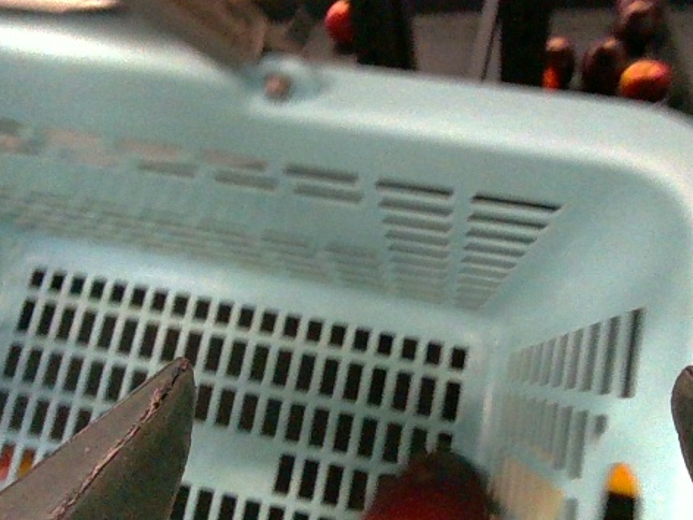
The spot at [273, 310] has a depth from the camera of 344 mm.
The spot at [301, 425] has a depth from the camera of 331 mm.
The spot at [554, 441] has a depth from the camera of 218 mm.
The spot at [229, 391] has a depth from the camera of 343 mm.
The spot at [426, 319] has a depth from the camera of 323 mm.
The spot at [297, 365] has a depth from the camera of 335 mm.
